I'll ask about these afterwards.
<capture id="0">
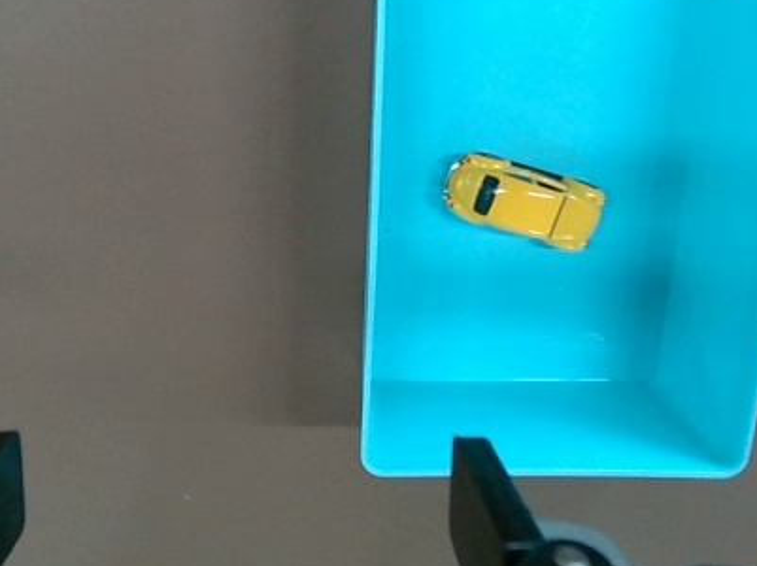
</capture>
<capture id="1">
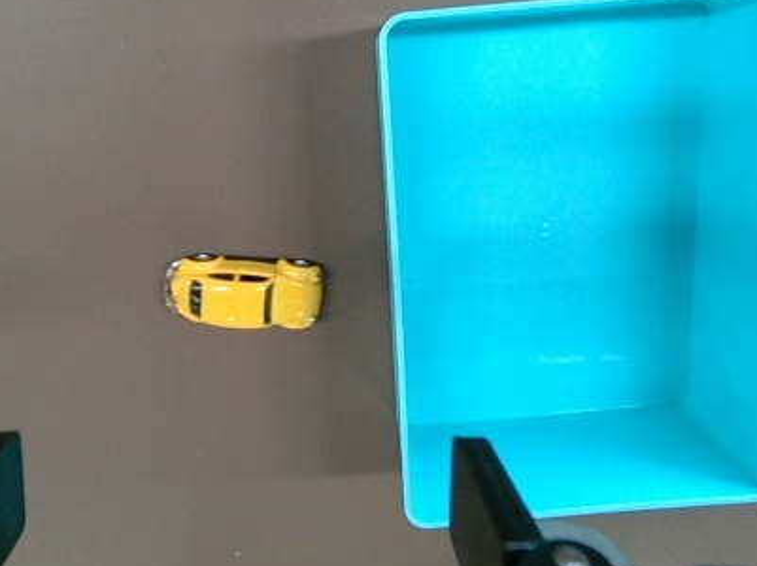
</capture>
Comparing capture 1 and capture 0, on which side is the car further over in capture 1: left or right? left
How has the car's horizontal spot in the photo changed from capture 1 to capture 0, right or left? right
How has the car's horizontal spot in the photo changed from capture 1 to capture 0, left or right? right
